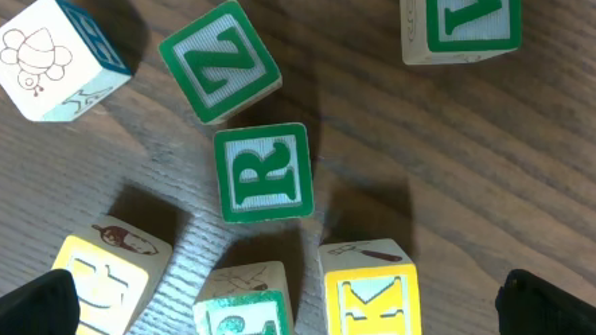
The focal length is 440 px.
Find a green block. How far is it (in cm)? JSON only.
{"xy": [261, 154], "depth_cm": 13.8}
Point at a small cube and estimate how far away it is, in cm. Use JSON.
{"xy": [366, 268], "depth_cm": 14.0}
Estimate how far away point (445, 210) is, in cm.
16.9
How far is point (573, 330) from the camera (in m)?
0.072
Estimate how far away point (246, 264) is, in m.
0.171
